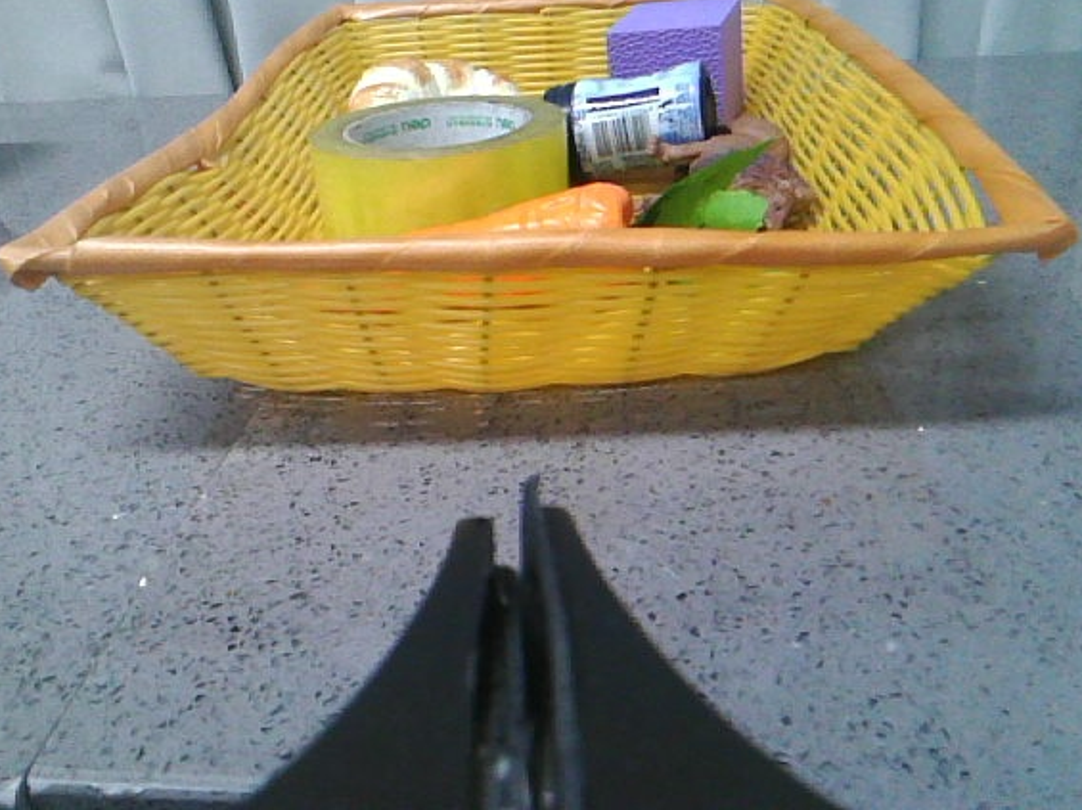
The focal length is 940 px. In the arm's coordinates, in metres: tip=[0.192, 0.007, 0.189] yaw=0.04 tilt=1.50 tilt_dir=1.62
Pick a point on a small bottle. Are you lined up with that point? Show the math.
Small bottle: pixel (629, 113)
Where the gripper would land if lowered straight down: below the picture
Offset right in the picture ≈ 0.053 m
Offset up in the picture ≈ 0.346 m
Picture right, in the arm's axes = (cos(yaw), sin(yaw)) = (cos(0.04), sin(0.04)) = (0.999, 0.040)
Picture up, in the arm's axes = (-sin(yaw), cos(yaw)) = (-0.040, 0.999)
Move = offset right · picture right + offset up · picture up = 0.053 · (0.999, 0.040) + 0.346 · (-0.040, 0.999) = (0.039, 0.348) m
Goal = tip + move = (0.192, 0.007) + (0.039, 0.348) = (0.231, 0.355) m
Distance to move = √(0.039² + 0.348²) = 0.350 m
Lined up (within 0.02 m)? 0.350 ≥ 0.02, so no
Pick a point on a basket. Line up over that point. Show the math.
Basket: pixel (523, 301)
Where the gripper would land if lowered straight down: below the picture
Offset right in the picture ≈ 0.001 m
Offset up in the picture ≈ 0.150 m
Picture right, in the arm's axes = (cos(yaw), sin(yaw)) = (cos(0.04), sin(0.04)) = (0.999, 0.040)
Picture up, in the arm's axes = (-sin(yaw), cos(yaw)) = (-0.040, 0.999)
Move = offset right · picture right + offset up · picture up = 0.001 · (0.999, 0.040) + 0.150 · (-0.040, 0.999) = (-0.005, 0.150) m
Goal = tip + move = (0.192, 0.007) + (-0.005, 0.150) = (0.187, 0.157) m
Distance to move = √((-0.005)² + 0.150²) = 0.150 m
Lined up before the move (within 0.02 m)? 0.150 ≥ 0.02, so no
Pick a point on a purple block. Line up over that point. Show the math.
Purple block: pixel (676, 37)
Where the gripper would land if lowered straight down: below the picture
Offset right in the picture ≈ 0.085 m
Offset up in the picture ≈ 0.405 m
Picture right, in the arm's axes = (cos(yaw), sin(yaw)) = (cos(0.04), sin(0.04)) = (0.999, 0.040)
Picture up, in the arm's axes = (-sin(yaw), cos(yaw)) = (-0.040, 0.999)
Move = offset right · picture right + offset up · picture up = 0.085 · (0.999, 0.040) + 0.405 · (-0.040, 0.999) = (0.069, 0.408) m
Goal = tip + move = (0.192, 0.007) + (0.069, 0.408) = (0.261, 0.415) m
Distance to move = √(0.069² + 0.408²) = 0.414 m
Lined up before the move (within 0.02 m)? 0.414 ≥ 0.02, so no
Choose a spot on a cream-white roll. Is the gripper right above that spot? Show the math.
Cream-white roll: pixel (428, 81)
Where the gripper would land if lowered straight down: below the picture
Offset right in the picture ≈ -0.045 m
Offset up in the picture ≈ 0.420 m
Picture right, in the arm's axes = (cos(yaw), sin(yaw)) = (cos(0.04), sin(0.04)) = (0.999, 0.040)
Picture up, in the arm's axes = (-sin(yaw), cos(yaw)) = (-0.040, 0.999)
Move = offset right · picture right + offset up · picture up = -0.045 · (0.999, 0.040) + 0.420 · (-0.040, 0.999) = (-0.062, 0.418) m
Goal = tip + move = (0.192, 0.007) + (-0.062, 0.418) = (0.130, 0.425) m
Distance to move = √((-0.062)² + 0.418²) = 0.423 m
Lined up (within 0.02 m)? 0.423 ≥ 0.02, so no
